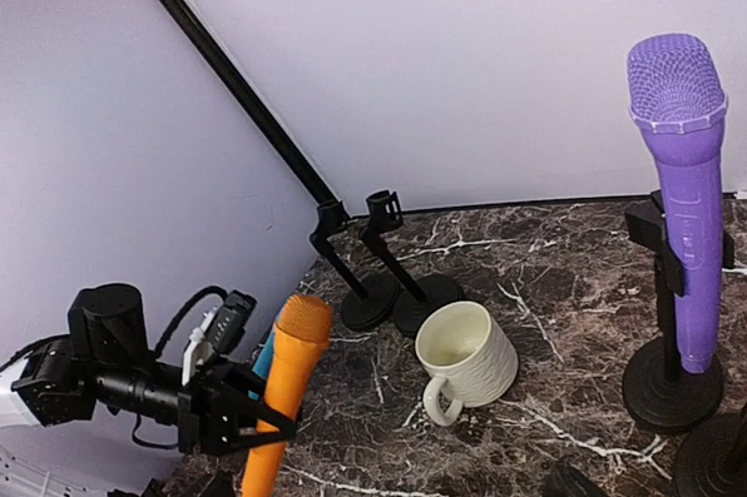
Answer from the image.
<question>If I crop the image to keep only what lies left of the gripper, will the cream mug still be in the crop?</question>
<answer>No.</answer>
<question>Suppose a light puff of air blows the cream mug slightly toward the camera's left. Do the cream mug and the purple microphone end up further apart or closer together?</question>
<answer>Further apart.</answer>
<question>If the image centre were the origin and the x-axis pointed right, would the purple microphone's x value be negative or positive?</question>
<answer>Positive.</answer>
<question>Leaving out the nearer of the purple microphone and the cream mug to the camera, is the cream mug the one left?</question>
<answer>Yes.</answer>
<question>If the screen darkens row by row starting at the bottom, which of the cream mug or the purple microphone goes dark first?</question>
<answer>The cream mug.</answer>
